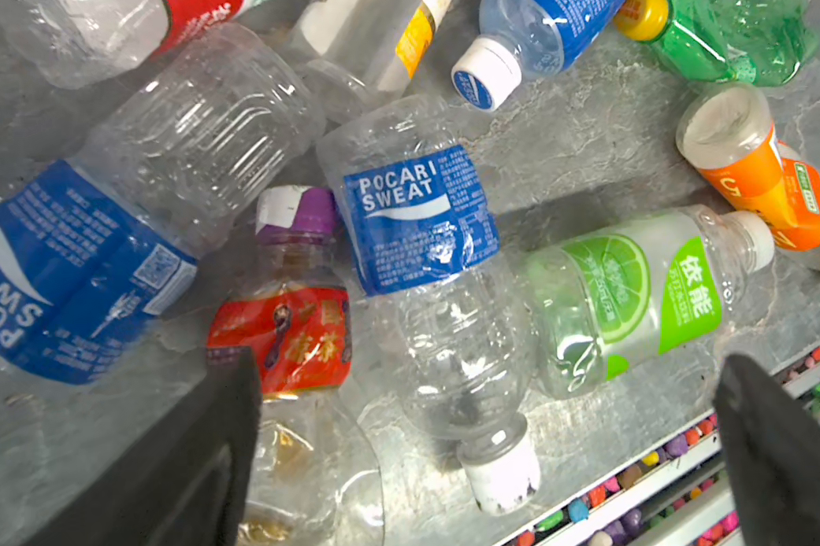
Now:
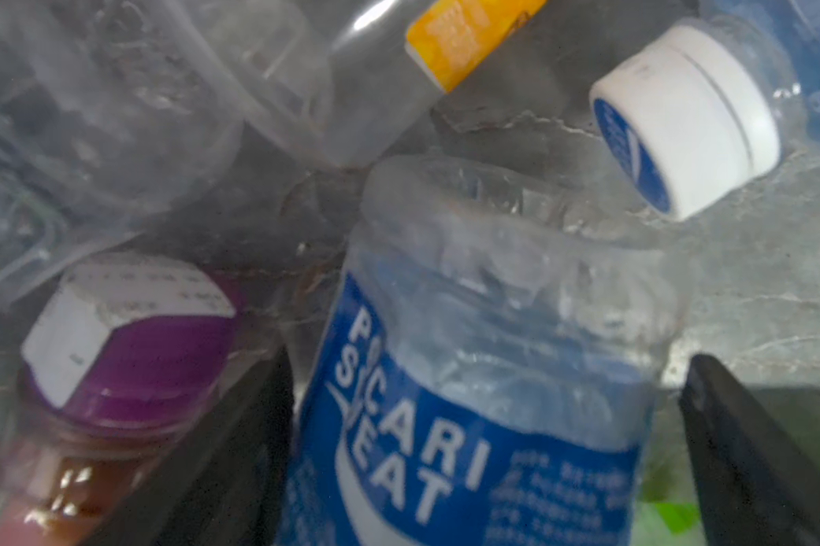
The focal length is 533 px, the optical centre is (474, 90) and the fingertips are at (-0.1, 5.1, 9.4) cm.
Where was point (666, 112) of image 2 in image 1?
[481, 65]
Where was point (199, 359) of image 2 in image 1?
[331, 207]
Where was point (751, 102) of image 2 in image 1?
[508, 56]
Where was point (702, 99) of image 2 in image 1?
[491, 58]
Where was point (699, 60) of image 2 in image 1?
[487, 46]
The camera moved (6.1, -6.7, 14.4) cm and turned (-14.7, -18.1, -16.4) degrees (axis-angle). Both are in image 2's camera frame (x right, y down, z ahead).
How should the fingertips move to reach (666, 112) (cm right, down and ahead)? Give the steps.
Match in image 1: (481, 65)
Lens distortion: small
Without the rotation = (481, 65) rotated by (14.7, 18.1, 16.4) degrees = (688, -53)
Parallax in y = -53 - 112 = -165 px
Pixels from centre = -53 - 90 = -143 px
Depth = (focal length * move down - pixels from centre * move ahead) / parallax = (533 * (-6.7) - (-143) * 14.4) / (-165) = (-3571.1 - (-2059.2)) / (-165) = -1511.9 / (-165) = 9.2 cm
Right of the camera = (x - centre x) * depth / focal length = (666 - 474) * 9.2 / 533 = 3.3 cm
Down from the camera = (y - centre y) * depth / focal length = (112 - 90) * 9.2 / 533 = 0.4 cm
Offset = (right, down, depth) - fingertips = (3.3, 0.4, 9.2) - (-0.1, 5.1, 9.4) = (3.4, -4.7, -0.2) cm
If I closed now, would that point be between the fingertips? no
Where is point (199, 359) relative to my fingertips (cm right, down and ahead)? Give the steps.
Match in image 1: (331, 207)
Lens distortion: small
Without the rotation = (331, 207) rotated by (14.7, 18.1, 16.4) degrees = (496, 48)
Parallax in y = 48 - 359 = -311 px
Pixels from centre = 48 - 90 = -42 px
Depth = (focal length * move down - pixels from centre * move ahead) / parallax = (533 * (-6.7) - (-42) * 14.4) / (-311) = (-3571.1 - (-604.8)) / (-311) = -2966.3 / (-311) = 9.5 cm
Right of the camera: about -4.9 cm
Down from the camera: about 4.5 cm
Offset = (right, down, depth) - fingertips = (-4.9, 4.5, 9.5) - (-0.1, 5.1, 9.4) = (-4.8, -0.6, 0.1) cm
If I closed now, would that point be between the fingertips? maybe
